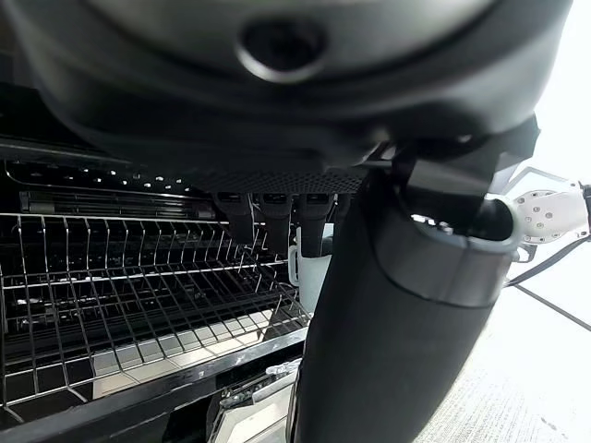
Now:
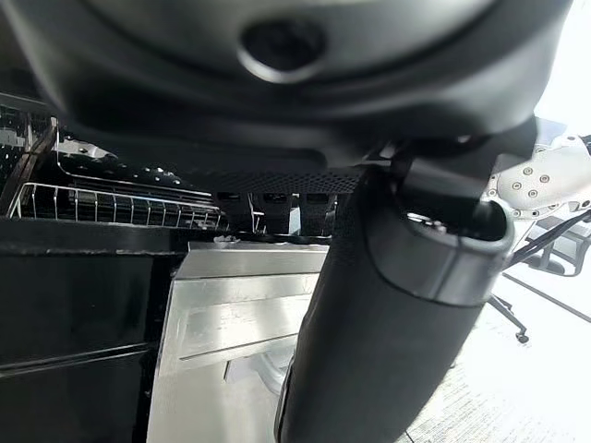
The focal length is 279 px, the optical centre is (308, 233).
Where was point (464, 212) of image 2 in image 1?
on the gripper
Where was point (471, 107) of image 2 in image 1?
on the gripper
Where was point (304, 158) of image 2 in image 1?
on the gripper
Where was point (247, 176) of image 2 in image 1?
on the gripper
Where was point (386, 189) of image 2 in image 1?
on the gripper
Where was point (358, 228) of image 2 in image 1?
on the gripper
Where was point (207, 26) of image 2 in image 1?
on the gripper
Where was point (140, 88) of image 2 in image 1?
on the gripper
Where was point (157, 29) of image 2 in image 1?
on the gripper
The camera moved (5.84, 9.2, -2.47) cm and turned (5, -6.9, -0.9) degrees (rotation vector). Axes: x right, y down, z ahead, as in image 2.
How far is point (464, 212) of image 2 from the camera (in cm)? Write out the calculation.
Match in image 1: it moves with the camera, so can't triangulate
Estimated depth ≈ 6.3 cm
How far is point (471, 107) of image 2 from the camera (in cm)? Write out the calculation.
Match in image 1: it moves with the camera, so can't triangulate
Estimated depth ≈ 5.0 cm
